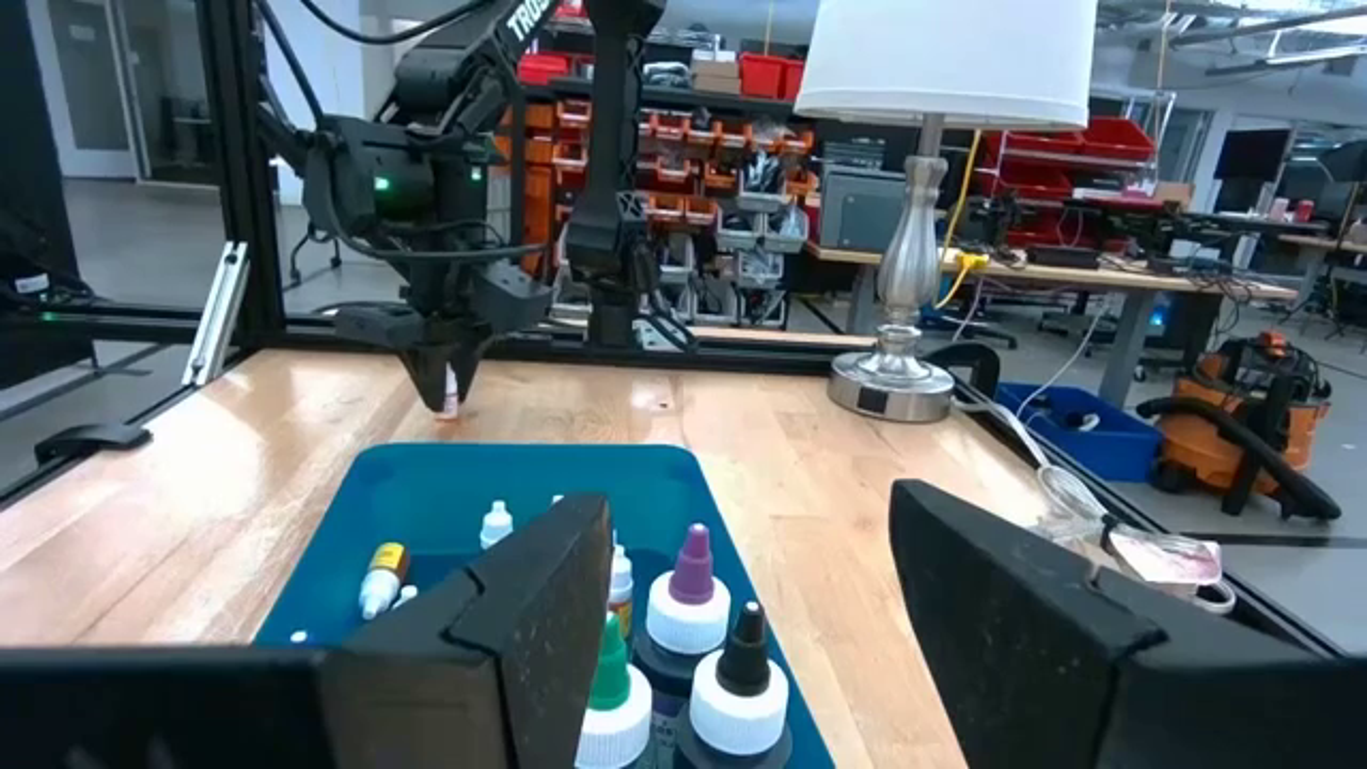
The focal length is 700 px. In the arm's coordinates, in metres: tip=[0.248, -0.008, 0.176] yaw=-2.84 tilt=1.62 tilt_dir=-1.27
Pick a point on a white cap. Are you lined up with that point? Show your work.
White cap: pixel (737, 723)
Where the gripper would land, going straight down: below the picture
Offset right in the picture ≈ 0.011 m
Offset up in the picture ≈ 0.053 m
Picture right, in the arm's axes = (cos(yaw), sin(yaw)) = (cos(-2.84), sin(-2.84)) = (-0.955, -0.297)
Picture up, in the arm's axes = (-sin(yaw), cos(yaw)) = (0.297, -0.955)
Move = offset right × picture right + offset up × picture up = 0.011 × (-0.955, -0.297) + 0.053 × (0.297, -0.955) = (0.005, -0.054) m
New position = tip + move = (0.248, -0.008) + (0.005, -0.054) = (0.253, -0.062) m
Distance to move = √(0.005² + (-0.054)²) = 0.054 m
Lined up (within 0.02 m)? 0.054 ≥ 0.02, so no
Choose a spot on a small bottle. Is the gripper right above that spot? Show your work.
Small bottle: pixel (381, 584)
Where the gripper would land, going straight down: below the picture
Offset right in the picture ≈ -0.152 m
Offset up in the picture ≈ 0.202 m
Picture right, in the arm's axes = (cos(yaw), sin(yaw)) = (cos(-2.84), sin(-2.84)) = (-0.955, -0.297)
Picture up, in the arm's axes = (-sin(yaw), cos(yaw)) = (0.297, -0.955)
Move = offset right × picture right + offset up × picture up = -0.152 × (-0.955, -0.297) + 0.202 × (0.297, -0.955) = (0.205, -0.148) m
New position = tip + move = (0.248, -0.008) + (0.205, -0.148) = (0.453, -0.156) m
Distance to move = √(0.205² + (-0.148)²) = 0.253 m
Lined up (within 0.02 m)? 0.253 ≥ 0.02, so no
